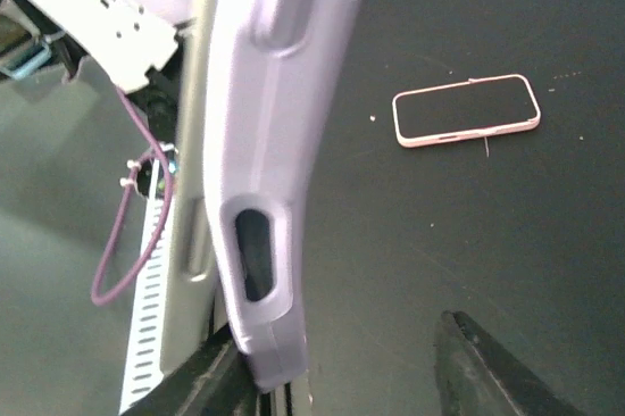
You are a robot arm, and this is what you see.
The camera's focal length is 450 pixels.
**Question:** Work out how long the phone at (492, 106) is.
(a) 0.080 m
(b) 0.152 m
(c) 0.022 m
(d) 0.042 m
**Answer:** (b)

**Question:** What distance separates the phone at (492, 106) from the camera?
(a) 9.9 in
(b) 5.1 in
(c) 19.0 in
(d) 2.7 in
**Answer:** (c)

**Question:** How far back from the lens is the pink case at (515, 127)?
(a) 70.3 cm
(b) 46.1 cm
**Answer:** (b)

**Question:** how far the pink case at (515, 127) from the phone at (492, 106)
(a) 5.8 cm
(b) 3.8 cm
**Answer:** (b)

